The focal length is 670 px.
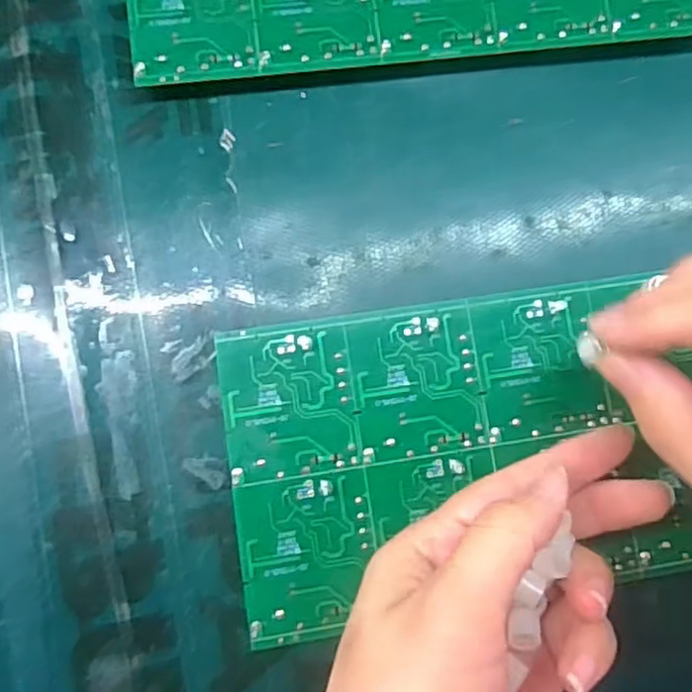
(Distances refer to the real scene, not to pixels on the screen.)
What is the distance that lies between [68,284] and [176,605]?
12.0 cm

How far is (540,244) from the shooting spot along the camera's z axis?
0.253 m

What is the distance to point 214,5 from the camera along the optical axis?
255mm

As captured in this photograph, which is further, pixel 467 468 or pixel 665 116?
pixel 665 116

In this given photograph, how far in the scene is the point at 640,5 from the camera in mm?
253

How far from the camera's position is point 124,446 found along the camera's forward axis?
0.246m

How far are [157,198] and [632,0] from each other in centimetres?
20.0

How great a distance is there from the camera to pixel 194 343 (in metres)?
0.250

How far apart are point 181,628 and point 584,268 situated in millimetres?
196

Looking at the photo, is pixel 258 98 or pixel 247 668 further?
pixel 258 98

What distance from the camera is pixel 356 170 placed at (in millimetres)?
257

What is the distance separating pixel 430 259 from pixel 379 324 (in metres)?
0.034

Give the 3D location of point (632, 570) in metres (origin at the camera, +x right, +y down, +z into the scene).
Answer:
(0.102, 0.080, 0.229)

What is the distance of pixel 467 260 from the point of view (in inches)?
9.95

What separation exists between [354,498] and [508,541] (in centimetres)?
7.5

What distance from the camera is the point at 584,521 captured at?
0.672 feet

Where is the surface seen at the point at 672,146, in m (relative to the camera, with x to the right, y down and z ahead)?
(0.133, -0.081, 0.258)

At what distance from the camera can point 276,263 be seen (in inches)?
9.92

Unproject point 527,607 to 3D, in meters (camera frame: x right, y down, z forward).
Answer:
(0.053, 0.076, 0.192)

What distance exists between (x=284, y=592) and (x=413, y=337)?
98mm
